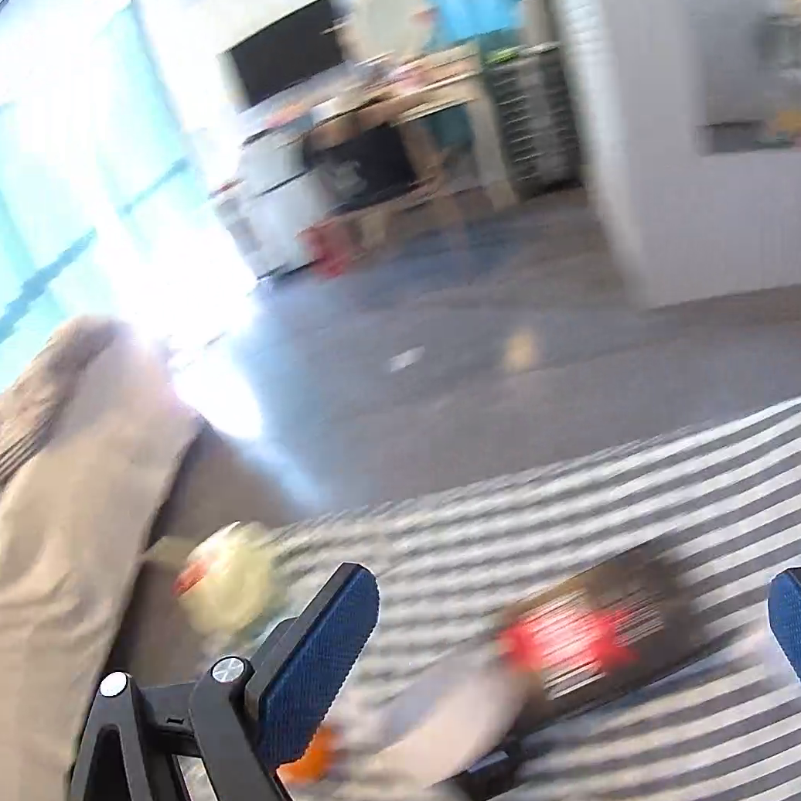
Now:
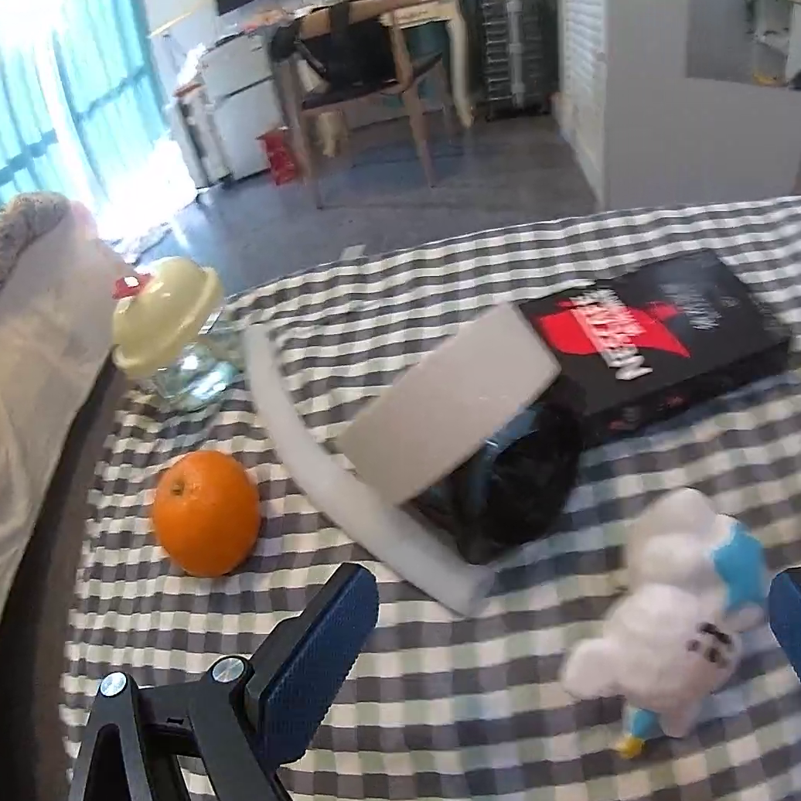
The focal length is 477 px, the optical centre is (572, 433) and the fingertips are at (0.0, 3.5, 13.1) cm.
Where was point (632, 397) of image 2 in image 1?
[569, 707]
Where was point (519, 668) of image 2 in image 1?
out of view
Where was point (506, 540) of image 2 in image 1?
[480, 797]
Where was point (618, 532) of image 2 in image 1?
[551, 798]
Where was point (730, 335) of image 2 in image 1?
[662, 644]
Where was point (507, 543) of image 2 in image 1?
[481, 798]
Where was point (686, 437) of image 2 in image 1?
[613, 722]
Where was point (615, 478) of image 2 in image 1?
[553, 755]
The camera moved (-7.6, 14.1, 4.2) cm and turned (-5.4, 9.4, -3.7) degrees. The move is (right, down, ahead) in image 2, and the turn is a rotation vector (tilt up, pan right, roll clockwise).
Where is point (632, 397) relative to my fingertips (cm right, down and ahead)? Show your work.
Match in image 1: (569, 707)
Lens distortion: too large to triangulate
Depth ≈ 19.2 cm
Right of the camera = (x − centre x) × depth / focal length = (632 − 572) × 19.2 / 477 = 2.4 cm
Down from the camera = (y − centre y) × depth / focal length = (397 − 433) × 19.2 / 477 = -1.4 cm
From the fingertips = (right, down, depth) − fingertips = (2.4, -1.4, 19.2) − (0.0, 3.5, 13.1) = (2.4, -4.9, 6.1) cm
Between the fingers? no
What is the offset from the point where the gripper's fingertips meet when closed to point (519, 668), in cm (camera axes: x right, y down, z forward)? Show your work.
Match in image 1: out of view, so can't triangulate
Depth ≈ 14.8 cm
Right of the camera ≈ -1.8 cm
Down from the camera ≈ 8.0 cm
From the fingertips = (right, down, depth) − fingertips = (-1.8, 8.0, 14.8) − (0.0, 3.5, 13.1) = (-1.8, 4.5, 1.7) cm
Between the fingers? no
